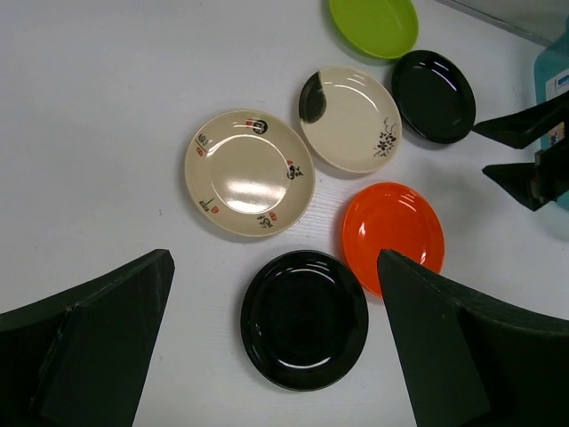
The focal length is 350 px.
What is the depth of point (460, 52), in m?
0.57
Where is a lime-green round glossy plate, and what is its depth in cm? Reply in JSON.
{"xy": [382, 27], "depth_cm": 51.6}
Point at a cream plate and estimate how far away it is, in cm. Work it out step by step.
Location: (350, 119)
Edges: (310, 79), (389, 158)
Size in the image = sqrt((389 - 310)^2 + (158 - 79)^2) = 112 px
True size: about 14.9 cm
Depth = focal length * true size / size in the image = 350 * 14.9 / 112 = 46.6 cm
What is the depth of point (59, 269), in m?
0.33
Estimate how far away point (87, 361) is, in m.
0.09
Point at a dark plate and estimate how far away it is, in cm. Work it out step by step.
Location: (433, 95)
Edges: (403, 58), (465, 136)
Size in the image = sqrt((465 - 403)^2 + (136 - 58)^2) = 100 px
True size: about 14.9 cm
Depth = focal length * true size / size in the image = 350 * 14.9 / 100 = 52.1 cm
